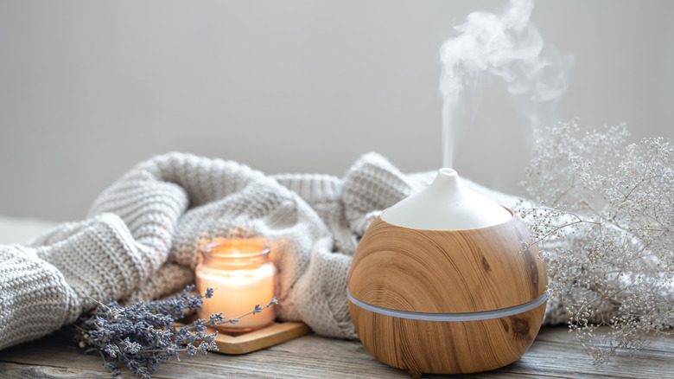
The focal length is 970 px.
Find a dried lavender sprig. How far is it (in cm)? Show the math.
Pixel: (234, 320)
Endpoints: (206, 324), (277, 302)
Span in pixels = √((277 − 206)² + (324 − 302)²) = 74 px
True span ≈ 6.4 cm
Depth = focal length × true span ÷ span in pixels = 970 × 6.4 ÷ 74 = 83.9 cm
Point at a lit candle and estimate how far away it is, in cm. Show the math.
Pixel: (237, 282)
Endpoints: (227, 240), (247, 330)
Span in pixels = √((247 − 227)² + (330 − 240)²) = 92 px
True span ≈ 8.5 cm
Depth = focal length × true span ÷ span in pixels = 970 × 8.5 ÷ 92 = 89.6 cm
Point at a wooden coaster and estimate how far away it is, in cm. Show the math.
Pixel: (259, 337)
Endpoints: (176, 323), (309, 330)
Span in pixels = √((309 − 176)² + (330 − 323)²) = 133 px
True span ≈ 12.0 cm
Depth = focal length × true span ÷ span in pixels = 970 × 12.0 ÷ 133 = 87.5 cm
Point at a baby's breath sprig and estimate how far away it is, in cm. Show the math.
Pixel: (605, 233)
Endpoints: (575, 120), (627, 349)
Span in pixels = √((627 − 575)² + (349 − 120)²) = 235 px
True span ≈ 19.9 cm
Depth = focal length × true span ÷ span in pixels = 970 × 19.9 ÷ 235 = 82.1 cm
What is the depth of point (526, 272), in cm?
77.1
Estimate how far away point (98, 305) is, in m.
0.859
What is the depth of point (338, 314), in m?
0.883
